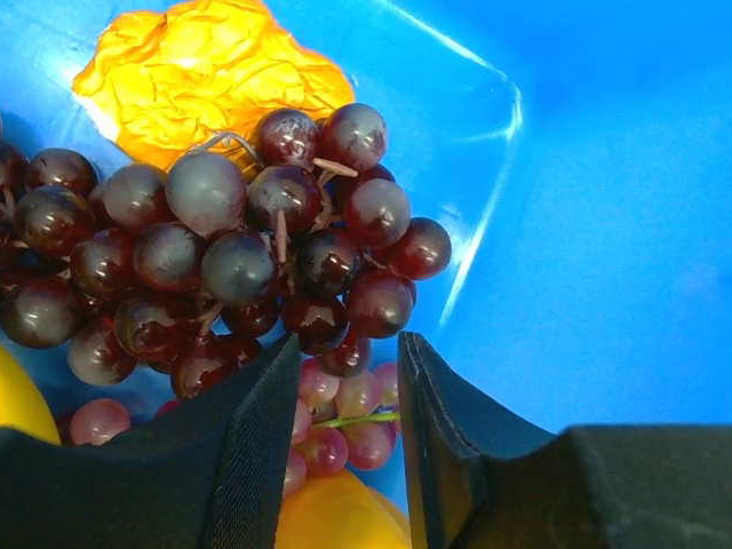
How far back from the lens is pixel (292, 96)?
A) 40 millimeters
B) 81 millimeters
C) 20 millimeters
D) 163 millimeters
D
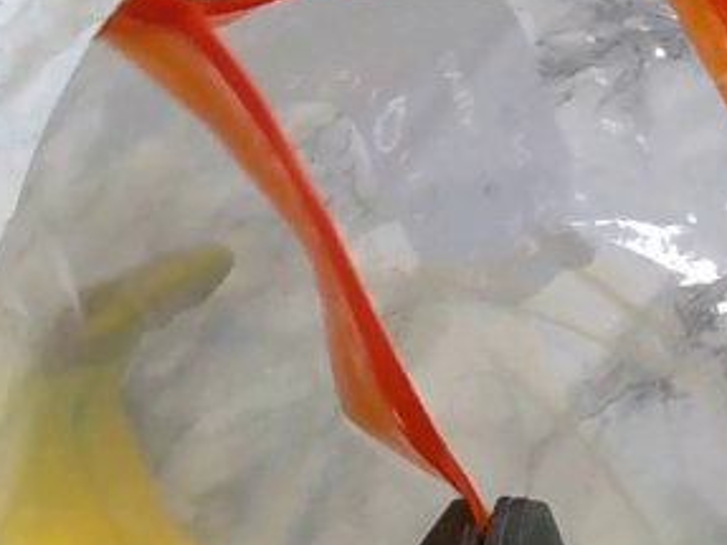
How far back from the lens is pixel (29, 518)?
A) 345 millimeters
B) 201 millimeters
A
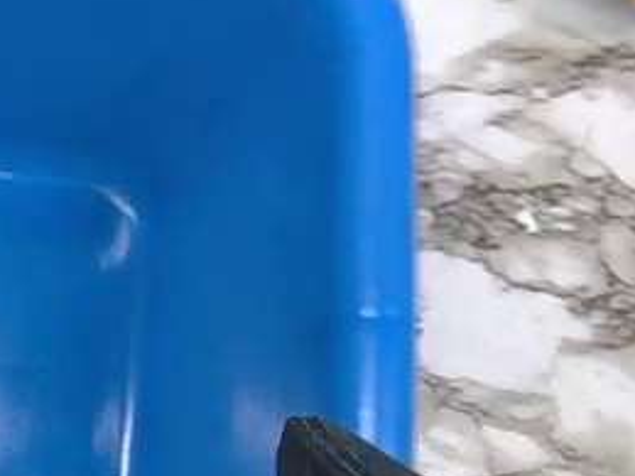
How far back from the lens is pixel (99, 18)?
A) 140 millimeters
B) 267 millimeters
B
